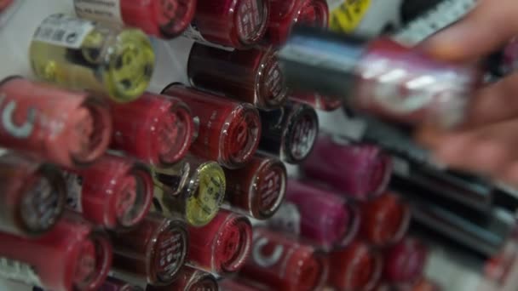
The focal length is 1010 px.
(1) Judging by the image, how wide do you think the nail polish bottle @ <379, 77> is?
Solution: Around 27 millimetres
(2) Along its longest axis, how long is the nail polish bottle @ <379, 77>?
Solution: Around 68 millimetres
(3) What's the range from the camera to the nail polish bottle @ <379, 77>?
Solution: Around 356 millimetres
